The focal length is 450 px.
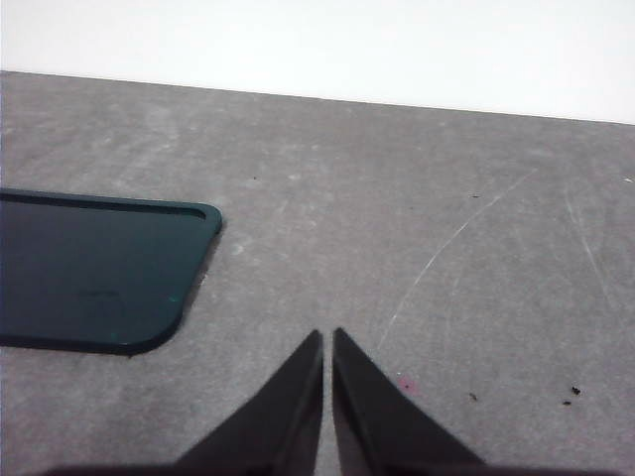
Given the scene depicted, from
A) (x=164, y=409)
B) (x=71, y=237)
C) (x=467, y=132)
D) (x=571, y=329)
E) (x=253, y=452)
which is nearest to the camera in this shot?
(x=253, y=452)

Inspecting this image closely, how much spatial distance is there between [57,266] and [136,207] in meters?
0.09

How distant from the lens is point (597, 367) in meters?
0.28

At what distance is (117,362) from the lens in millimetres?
254

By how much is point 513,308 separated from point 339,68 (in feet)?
1.56

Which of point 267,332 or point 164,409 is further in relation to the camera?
point 267,332

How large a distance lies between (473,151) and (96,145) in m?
0.44

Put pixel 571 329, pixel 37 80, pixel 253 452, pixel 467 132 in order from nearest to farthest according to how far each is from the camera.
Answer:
pixel 253 452
pixel 571 329
pixel 467 132
pixel 37 80

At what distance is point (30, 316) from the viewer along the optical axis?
0.27 meters

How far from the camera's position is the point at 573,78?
25.54 inches

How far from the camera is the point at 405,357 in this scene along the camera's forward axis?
273mm

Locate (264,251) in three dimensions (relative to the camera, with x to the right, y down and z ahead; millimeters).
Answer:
(-48, 12, 354)

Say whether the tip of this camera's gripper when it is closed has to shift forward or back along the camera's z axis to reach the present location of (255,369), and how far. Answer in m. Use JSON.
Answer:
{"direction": "forward", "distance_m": 0.134}

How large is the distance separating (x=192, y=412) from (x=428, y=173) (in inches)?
14.30

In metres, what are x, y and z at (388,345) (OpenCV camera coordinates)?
(0.039, 0.068, 0.280)

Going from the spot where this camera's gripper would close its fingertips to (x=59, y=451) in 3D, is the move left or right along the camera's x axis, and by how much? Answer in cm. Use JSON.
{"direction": "left", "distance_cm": 12.5}

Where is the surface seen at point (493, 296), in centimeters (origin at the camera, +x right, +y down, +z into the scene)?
(12.3, 4.3, 32.8)

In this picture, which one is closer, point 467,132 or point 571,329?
point 571,329

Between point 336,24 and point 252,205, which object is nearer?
point 252,205

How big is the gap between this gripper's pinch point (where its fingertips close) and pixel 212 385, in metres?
0.15

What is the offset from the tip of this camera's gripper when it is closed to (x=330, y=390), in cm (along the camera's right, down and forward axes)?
(0.2, 5.5, 12.4)

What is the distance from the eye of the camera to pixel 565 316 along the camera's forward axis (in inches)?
12.40

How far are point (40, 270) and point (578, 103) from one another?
0.71 meters

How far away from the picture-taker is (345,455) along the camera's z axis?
0.345 ft

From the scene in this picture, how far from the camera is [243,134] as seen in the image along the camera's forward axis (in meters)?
0.55

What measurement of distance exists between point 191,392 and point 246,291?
0.281 feet

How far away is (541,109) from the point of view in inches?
26.63
